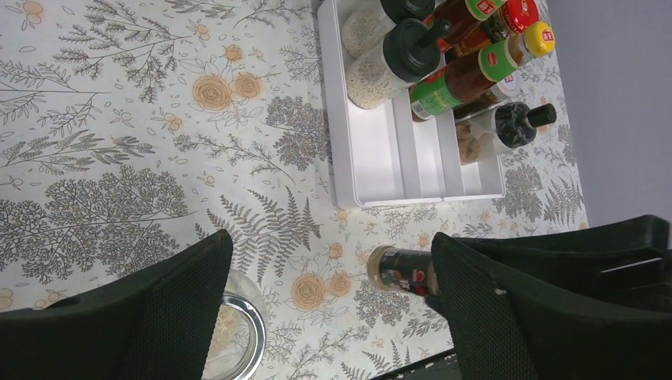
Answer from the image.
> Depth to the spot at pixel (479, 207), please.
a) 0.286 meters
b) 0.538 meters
b
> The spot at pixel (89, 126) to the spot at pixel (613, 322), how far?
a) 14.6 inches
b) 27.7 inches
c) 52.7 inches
a
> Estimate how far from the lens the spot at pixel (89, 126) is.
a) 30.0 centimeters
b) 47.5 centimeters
a
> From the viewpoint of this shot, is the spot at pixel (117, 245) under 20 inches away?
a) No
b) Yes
b
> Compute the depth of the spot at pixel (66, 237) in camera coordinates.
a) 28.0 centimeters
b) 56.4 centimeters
a
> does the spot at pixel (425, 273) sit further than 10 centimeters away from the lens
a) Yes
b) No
a
